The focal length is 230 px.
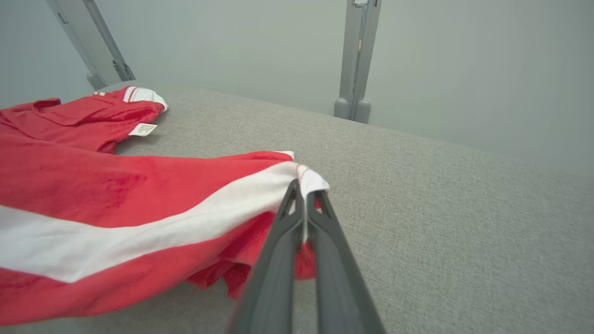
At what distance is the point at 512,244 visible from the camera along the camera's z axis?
8.30 inches

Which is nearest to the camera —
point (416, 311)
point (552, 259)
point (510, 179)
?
point (416, 311)

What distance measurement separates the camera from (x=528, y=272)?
7.54 inches

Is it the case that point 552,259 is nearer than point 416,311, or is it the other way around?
point 416,311

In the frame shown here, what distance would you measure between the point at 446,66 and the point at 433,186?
1.306 feet

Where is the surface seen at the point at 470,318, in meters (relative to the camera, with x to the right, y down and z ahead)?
(0.134, 0.117, 0.170)

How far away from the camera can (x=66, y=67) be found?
823 millimetres

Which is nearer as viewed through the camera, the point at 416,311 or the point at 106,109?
the point at 416,311

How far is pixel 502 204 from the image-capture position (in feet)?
0.800

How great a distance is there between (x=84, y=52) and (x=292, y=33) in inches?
34.13

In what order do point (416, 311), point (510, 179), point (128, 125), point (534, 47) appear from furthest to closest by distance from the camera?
point (534, 47) > point (128, 125) > point (510, 179) > point (416, 311)

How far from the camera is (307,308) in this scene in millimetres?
181

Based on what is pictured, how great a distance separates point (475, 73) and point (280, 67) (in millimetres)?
492

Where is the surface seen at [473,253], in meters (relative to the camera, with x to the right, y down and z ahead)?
(0.162, 0.079, 0.206)

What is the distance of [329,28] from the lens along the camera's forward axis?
55.9 cm

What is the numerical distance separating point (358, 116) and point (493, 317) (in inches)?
23.18

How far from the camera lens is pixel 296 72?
67.5 cm

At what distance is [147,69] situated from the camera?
965 millimetres

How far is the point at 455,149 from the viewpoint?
1.066ft

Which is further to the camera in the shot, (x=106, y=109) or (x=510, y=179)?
(x=106, y=109)

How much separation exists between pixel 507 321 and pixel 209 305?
234 mm

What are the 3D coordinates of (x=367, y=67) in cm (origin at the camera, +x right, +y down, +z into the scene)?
(18.4, -25.7, 59.0)

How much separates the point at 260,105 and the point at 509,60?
20.30 inches
